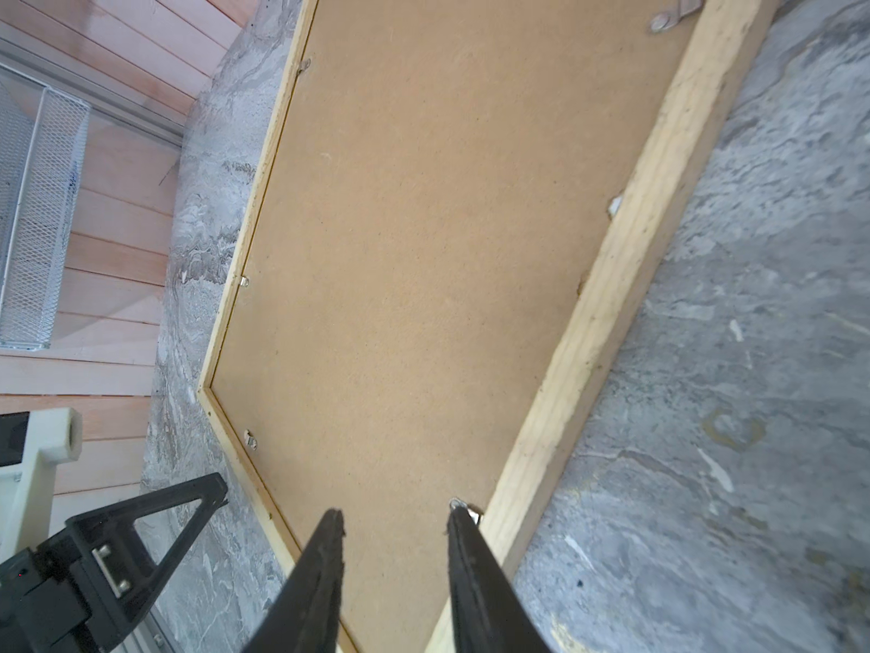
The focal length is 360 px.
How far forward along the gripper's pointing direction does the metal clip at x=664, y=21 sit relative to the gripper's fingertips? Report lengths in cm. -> 10.5 centimeters or so.
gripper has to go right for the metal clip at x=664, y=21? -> Yes
